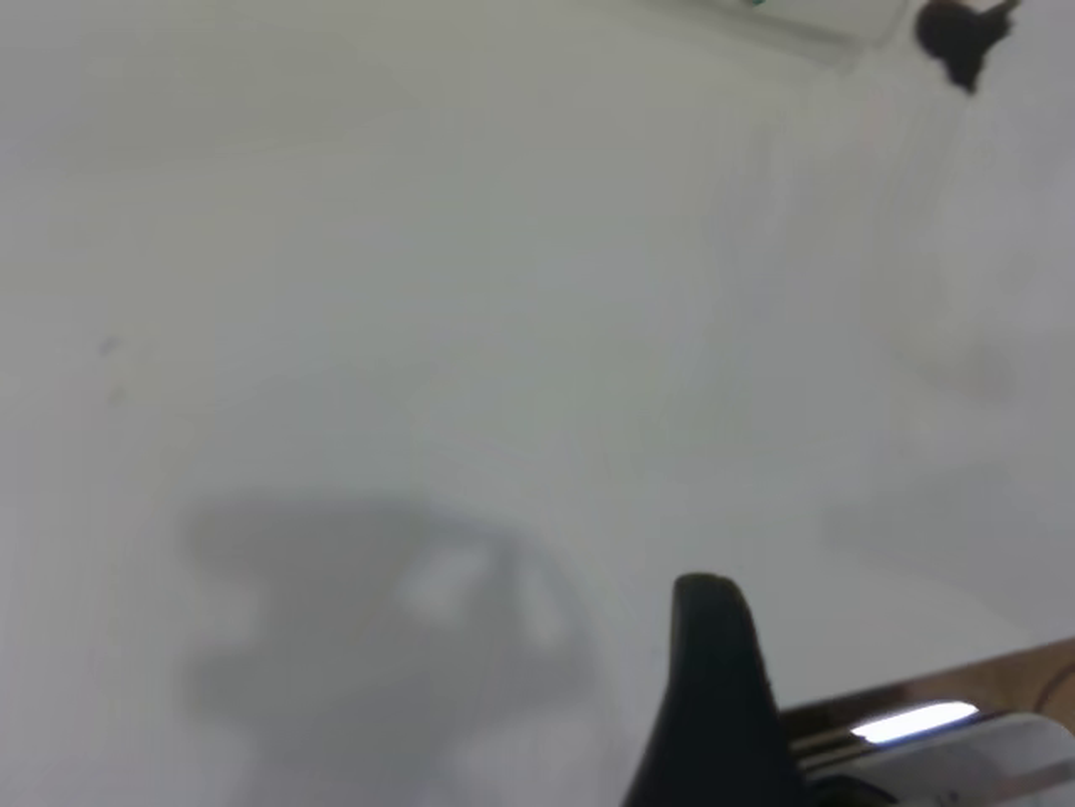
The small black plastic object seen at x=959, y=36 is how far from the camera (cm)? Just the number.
49.3
